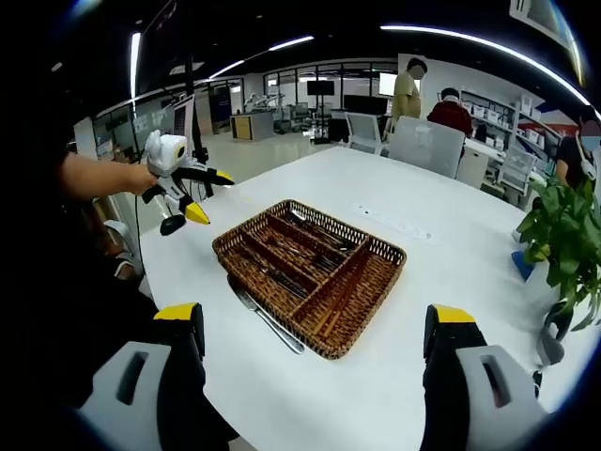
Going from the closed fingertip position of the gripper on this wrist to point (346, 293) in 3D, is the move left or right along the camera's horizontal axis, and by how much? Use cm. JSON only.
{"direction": "right", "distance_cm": 5.4}

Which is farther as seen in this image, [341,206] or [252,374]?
[341,206]

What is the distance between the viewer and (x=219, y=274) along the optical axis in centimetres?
39.6

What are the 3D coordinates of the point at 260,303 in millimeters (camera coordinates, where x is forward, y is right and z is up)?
(331, -92, -153)

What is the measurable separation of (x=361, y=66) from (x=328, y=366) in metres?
6.58

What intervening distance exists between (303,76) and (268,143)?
3.22 meters

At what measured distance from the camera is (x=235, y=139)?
202.02 inches

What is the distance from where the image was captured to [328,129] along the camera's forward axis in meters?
4.37

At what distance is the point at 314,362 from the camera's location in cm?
25.2

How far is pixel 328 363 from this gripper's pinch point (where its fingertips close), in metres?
0.21

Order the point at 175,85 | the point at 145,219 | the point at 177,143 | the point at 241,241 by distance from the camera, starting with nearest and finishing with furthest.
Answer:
the point at 177,143
the point at 241,241
the point at 145,219
the point at 175,85

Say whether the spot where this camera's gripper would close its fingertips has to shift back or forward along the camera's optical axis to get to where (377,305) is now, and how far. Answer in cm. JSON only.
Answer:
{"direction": "forward", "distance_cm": 16.0}

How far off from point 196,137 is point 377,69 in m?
5.87

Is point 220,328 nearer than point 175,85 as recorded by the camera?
Yes

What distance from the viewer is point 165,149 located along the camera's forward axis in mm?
262

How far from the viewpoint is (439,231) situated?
0.49m

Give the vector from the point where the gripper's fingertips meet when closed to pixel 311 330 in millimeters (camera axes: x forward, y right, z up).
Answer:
(163, -11, -125)

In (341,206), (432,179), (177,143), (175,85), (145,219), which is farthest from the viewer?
(175,85)

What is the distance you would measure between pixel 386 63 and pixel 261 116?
12.717 ft

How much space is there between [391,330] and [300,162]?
2.779 ft

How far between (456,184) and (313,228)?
0.78 meters

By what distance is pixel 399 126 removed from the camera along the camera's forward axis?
1039 millimetres

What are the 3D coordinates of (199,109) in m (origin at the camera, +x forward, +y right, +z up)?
(4.963, -3.615, 3.593)

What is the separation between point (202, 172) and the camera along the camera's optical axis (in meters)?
0.35

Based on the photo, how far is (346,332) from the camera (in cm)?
28.8

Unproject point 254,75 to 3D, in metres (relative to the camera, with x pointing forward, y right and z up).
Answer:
(5.392, -1.993, 5.061)
